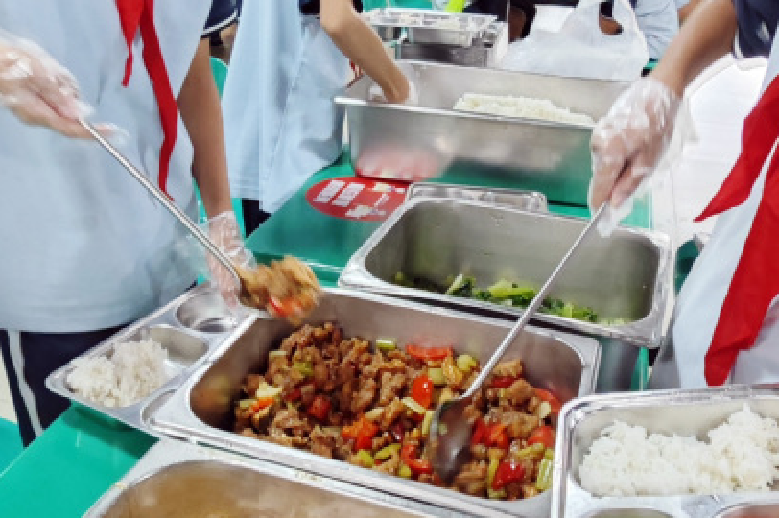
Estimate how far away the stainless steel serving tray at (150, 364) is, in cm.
168.0
